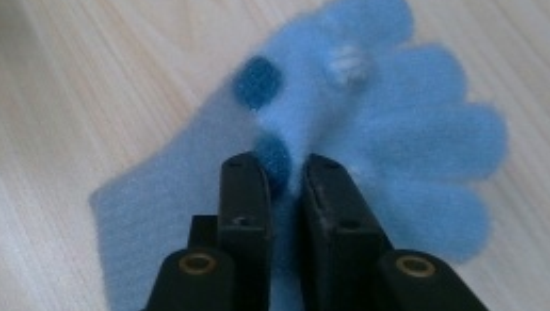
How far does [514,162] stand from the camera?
0.181 m

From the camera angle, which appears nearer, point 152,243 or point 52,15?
point 152,243

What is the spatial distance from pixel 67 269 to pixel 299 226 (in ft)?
0.363

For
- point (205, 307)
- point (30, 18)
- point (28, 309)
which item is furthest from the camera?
point (30, 18)

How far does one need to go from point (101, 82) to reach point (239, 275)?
0.134 m

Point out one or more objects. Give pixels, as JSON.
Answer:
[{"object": "lifted glove", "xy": [378, 124]}]

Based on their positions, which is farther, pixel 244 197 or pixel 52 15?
pixel 52 15

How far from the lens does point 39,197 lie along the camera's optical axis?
0.557ft

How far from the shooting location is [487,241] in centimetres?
17.3

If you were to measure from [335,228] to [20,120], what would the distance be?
153mm

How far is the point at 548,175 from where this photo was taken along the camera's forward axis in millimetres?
180

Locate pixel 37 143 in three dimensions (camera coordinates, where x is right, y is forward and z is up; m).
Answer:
(-0.094, 0.175, 0.005)

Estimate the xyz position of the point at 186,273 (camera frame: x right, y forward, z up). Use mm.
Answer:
(-13, 67, -17)

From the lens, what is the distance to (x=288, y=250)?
0.095 metres

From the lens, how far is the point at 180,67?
7.25 inches

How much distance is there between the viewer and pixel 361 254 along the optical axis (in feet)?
0.242

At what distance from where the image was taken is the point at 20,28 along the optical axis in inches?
7.31
